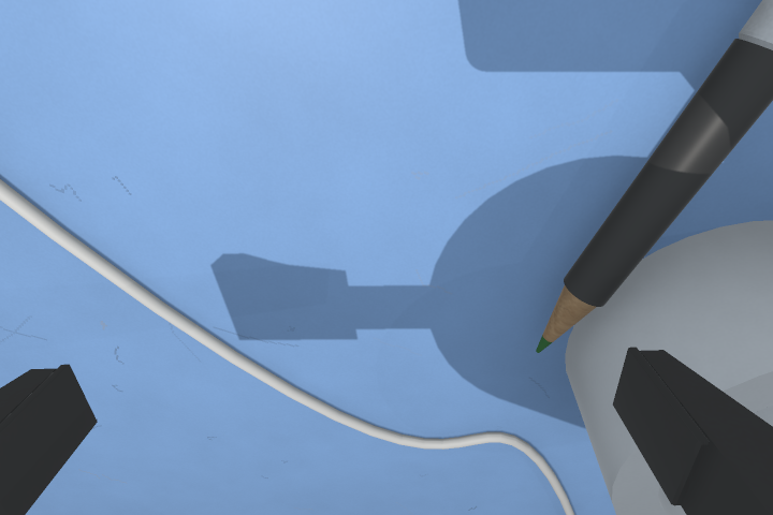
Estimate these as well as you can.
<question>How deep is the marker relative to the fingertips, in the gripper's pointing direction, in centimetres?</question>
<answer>3.2</answer>
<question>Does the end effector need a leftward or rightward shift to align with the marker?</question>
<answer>right</answer>
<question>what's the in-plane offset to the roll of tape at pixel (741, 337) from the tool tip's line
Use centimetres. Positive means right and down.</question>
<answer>(8.8, 0.0)</answer>
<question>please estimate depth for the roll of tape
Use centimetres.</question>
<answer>10.0</answer>
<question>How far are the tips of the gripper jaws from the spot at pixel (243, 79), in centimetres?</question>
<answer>7.7</answer>
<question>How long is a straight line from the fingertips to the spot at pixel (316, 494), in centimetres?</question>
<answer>17.0</answer>
